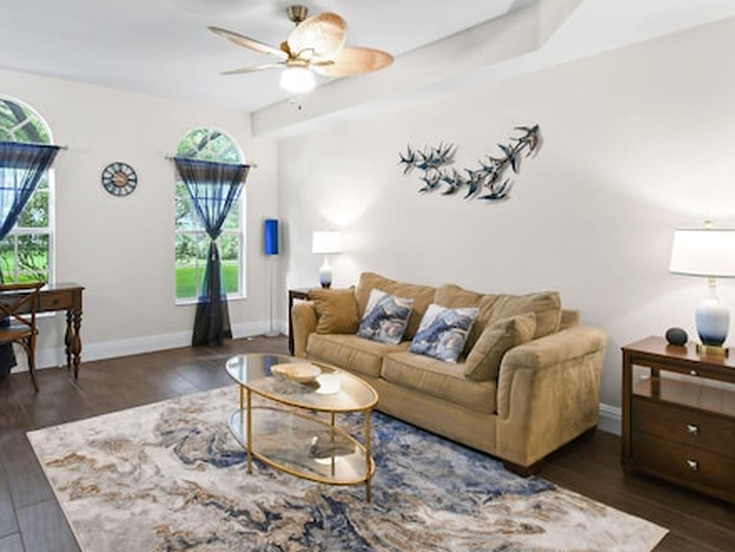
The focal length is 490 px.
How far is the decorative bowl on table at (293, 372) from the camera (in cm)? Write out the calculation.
Edge pixels: (273, 365), (318, 378)
Real span ≈ 28.1 cm
Span in pixels = √((318 - 273)² + (378 - 365)²) = 47 px
Distance = focal length · real span / span in pixels = 490 · 28.1 / 47 = 293.0 cm
